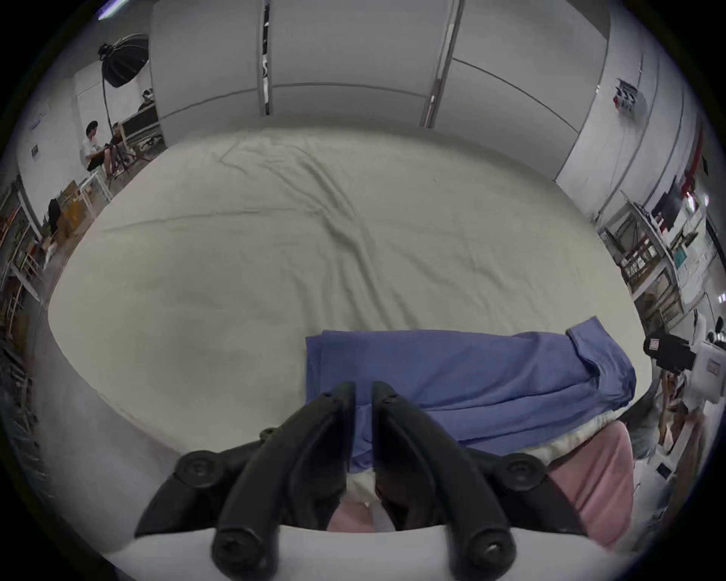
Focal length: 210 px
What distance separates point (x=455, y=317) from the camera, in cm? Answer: 26.0 centimeters
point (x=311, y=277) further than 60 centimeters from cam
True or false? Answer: false
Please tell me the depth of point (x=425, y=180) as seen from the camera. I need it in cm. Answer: 43.3 centimeters
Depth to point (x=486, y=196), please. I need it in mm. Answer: 444 millimeters
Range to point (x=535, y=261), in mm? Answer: 344 millimeters
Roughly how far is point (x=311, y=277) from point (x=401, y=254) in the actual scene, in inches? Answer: 5.1 inches
